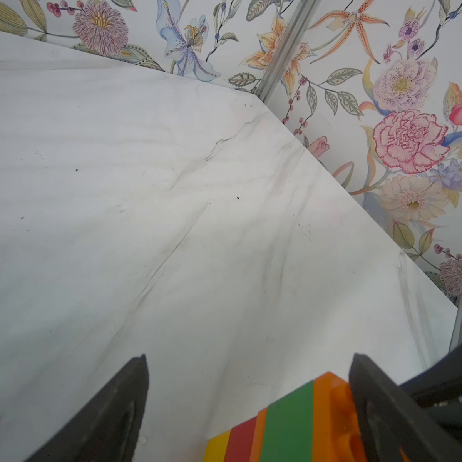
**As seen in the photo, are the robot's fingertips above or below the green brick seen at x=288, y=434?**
Above.

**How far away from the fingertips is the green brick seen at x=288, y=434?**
0.03 metres.

